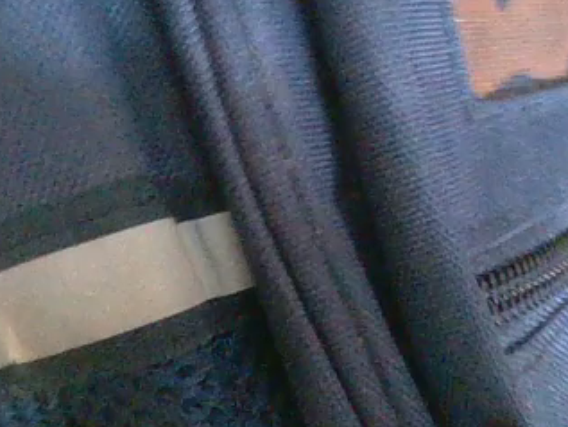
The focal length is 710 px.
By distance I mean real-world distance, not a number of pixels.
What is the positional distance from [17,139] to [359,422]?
5.3cm

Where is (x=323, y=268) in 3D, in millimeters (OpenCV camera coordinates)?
(5, 7, 87)

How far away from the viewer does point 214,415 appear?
8.2cm

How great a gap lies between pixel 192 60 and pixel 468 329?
1.93 inches

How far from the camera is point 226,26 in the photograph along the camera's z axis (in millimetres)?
82

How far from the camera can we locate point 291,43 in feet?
0.29

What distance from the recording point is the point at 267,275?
8.4 centimetres

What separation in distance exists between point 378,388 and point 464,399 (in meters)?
0.01

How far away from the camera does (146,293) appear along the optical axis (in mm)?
81

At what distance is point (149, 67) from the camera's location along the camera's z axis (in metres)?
0.08

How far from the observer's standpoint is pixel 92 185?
80mm

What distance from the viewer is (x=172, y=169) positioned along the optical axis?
82mm

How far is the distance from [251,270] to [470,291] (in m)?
0.03

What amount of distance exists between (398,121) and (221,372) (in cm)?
3.8

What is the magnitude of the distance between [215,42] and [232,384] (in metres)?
0.04

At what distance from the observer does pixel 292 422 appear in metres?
0.09

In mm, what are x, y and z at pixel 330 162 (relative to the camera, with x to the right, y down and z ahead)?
(6, -7, 91)

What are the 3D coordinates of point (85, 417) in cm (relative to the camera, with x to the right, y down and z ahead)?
(-2.3, 2.4, 8.3)
